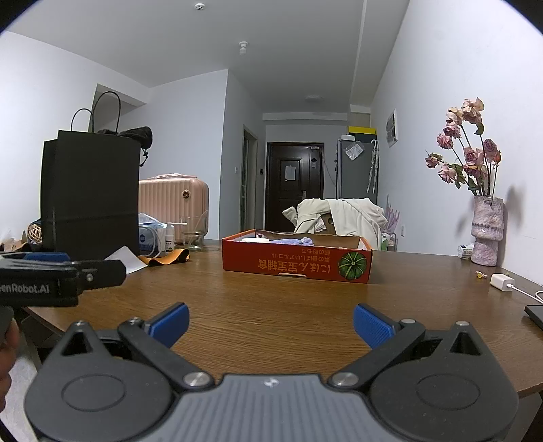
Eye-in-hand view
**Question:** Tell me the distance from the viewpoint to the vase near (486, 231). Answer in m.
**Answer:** 0.62 metres

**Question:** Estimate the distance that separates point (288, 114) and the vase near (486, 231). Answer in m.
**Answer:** 4.65 metres

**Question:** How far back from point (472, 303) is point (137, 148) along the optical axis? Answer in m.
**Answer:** 0.21 metres

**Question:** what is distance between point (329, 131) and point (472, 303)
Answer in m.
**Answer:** 4.99 metres

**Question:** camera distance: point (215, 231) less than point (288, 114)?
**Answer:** yes

